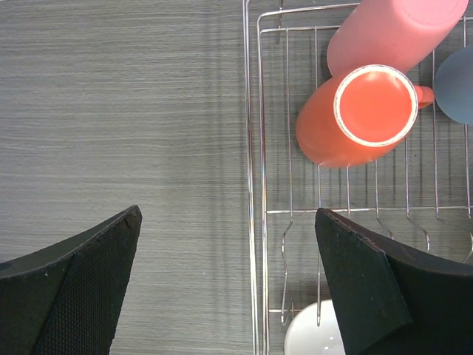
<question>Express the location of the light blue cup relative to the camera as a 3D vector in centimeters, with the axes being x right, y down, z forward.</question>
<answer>[20.5, -9.6, 27.2]</answer>
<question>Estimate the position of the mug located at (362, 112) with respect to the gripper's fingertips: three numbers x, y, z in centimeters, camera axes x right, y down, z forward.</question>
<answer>[8.9, -6.4, 4.9]</answer>
